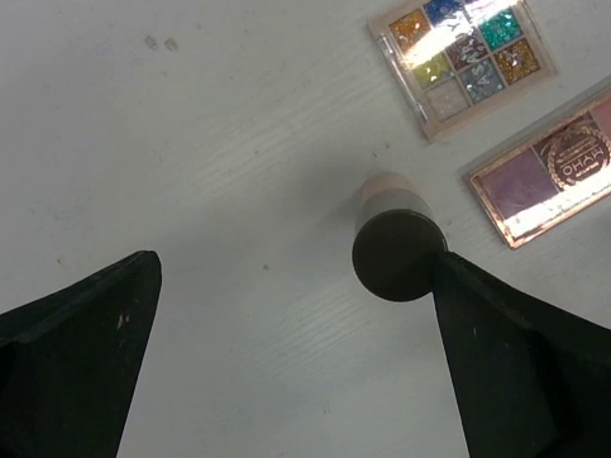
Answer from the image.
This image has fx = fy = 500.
| lens-to-brown bottle at x=399, y=251 distance | 15 centimetres |
| lens-to-spot at pixel x=534, y=22 distance | 24 centimetres |
| lens-to-spot at pixel x=404, y=89 distance | 25 centimetres |
